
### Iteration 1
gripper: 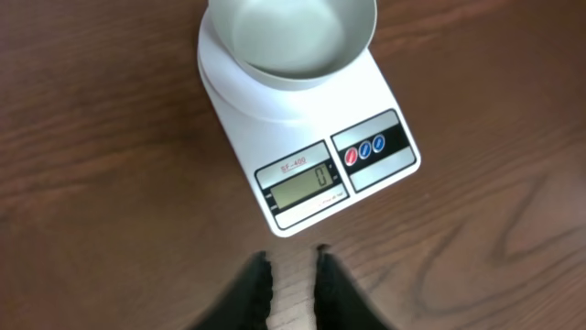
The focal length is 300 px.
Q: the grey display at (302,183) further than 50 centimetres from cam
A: no

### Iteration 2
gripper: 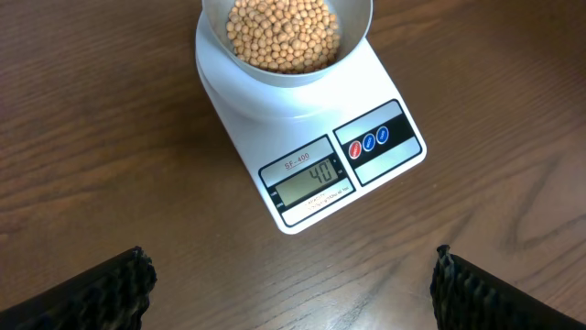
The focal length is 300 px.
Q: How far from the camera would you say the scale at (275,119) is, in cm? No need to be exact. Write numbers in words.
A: twenty-four centimetres

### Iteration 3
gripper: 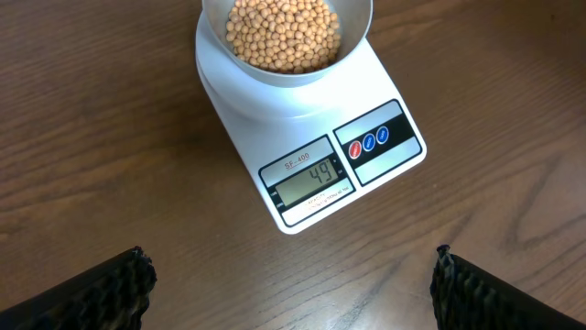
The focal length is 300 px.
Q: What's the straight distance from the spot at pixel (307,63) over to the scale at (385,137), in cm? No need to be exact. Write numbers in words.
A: nine centimetres
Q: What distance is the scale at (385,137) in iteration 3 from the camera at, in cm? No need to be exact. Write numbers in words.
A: twenty-six centimetres
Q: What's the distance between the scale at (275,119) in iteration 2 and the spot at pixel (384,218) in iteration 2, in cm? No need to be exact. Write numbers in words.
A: thirteen centimetres
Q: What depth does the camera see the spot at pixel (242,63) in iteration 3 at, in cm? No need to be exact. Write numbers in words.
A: twenty-one centimetres
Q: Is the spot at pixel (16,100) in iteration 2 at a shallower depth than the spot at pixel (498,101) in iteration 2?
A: yes
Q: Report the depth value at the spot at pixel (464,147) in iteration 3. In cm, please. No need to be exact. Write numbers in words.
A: twenty-nine centimetres
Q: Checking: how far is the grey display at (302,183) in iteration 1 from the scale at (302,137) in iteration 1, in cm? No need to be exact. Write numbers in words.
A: four centimetres
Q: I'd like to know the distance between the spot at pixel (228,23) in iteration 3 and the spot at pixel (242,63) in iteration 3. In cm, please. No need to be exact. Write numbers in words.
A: five centimetres
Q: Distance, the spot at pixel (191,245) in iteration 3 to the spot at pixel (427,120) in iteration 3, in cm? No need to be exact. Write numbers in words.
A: twenty-five centimetres
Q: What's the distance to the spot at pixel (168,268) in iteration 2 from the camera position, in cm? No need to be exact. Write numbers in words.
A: twenty-five centimetres
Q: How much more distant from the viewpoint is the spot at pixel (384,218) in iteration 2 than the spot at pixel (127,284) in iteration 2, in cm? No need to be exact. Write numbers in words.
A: nineteen centimetres
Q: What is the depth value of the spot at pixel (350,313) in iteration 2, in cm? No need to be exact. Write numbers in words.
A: twenty-five centimetres
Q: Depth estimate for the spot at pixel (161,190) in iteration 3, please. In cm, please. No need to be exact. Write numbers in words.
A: twenty-six centimetres
